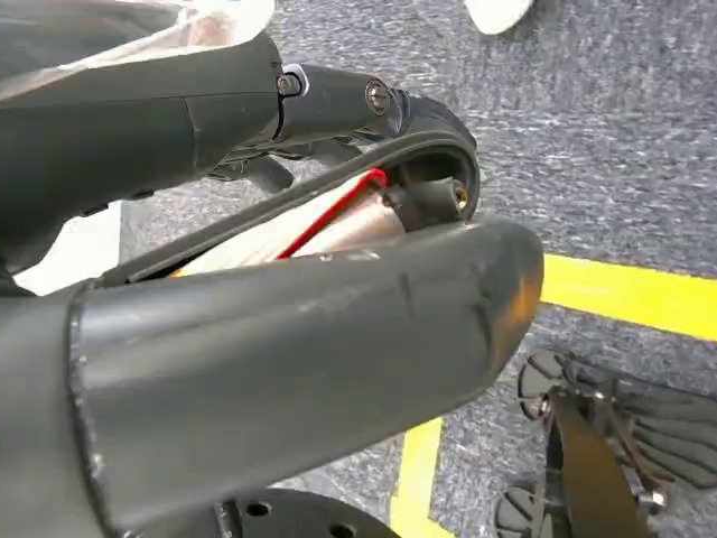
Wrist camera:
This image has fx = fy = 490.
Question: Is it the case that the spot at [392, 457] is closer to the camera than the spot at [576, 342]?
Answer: No.

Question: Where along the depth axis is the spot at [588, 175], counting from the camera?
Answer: Approx. 0.574 m.

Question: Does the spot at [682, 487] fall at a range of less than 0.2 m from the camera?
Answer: No.

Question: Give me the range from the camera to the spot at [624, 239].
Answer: Approx. 0.551 m.

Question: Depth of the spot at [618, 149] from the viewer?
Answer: Approx. 0.552 m.

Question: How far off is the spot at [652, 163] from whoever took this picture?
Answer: Approx. 0.530 m.

